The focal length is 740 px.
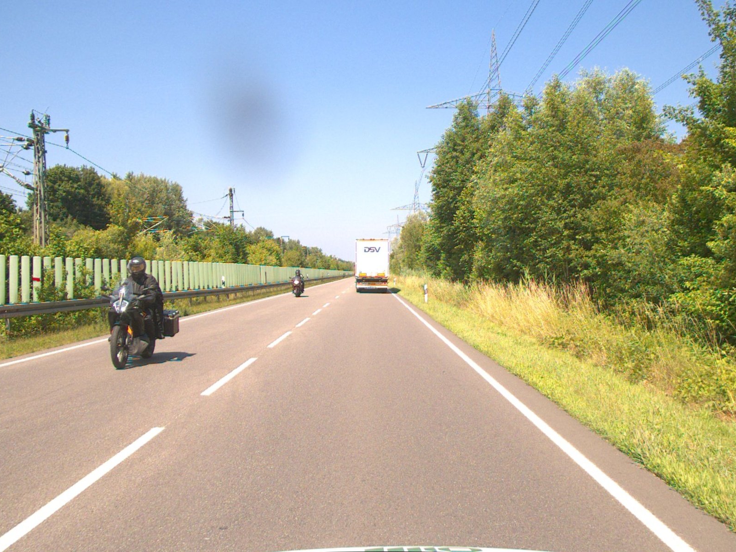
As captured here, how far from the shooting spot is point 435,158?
45932 mm

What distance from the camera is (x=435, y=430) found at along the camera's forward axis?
7.36 m

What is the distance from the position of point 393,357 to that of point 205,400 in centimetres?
531

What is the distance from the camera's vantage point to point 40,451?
6.35 m

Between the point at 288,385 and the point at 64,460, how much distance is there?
4288 millimetres

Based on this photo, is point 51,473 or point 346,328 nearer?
point 51,473

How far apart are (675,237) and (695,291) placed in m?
3.05

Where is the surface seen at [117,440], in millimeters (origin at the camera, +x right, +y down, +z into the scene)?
(-2283, 1432, 6826)

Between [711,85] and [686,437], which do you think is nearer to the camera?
[686,437]

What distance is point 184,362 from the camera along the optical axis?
41.9ft

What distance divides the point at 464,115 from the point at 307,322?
25.9 metres

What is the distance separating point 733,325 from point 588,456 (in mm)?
8207

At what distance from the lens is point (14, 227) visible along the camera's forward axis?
82.6 ft

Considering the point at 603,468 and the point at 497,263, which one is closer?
the point at 603,468

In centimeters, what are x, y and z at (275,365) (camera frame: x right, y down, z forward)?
(-154, 142, 1243)

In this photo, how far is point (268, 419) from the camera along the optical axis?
784 cm

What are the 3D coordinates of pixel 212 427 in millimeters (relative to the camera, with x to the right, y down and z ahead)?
(-1554, 1437, 7458)

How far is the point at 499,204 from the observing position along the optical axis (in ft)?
103

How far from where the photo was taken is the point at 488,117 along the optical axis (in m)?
45.3

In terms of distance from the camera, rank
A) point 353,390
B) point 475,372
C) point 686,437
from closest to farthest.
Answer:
point 686,437, point 353,390, point 475,372

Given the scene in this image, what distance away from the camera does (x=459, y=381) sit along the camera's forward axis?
10691 millimetres

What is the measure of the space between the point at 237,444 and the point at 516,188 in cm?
2415

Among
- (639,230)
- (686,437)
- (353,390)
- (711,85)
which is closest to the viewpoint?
(686,437)
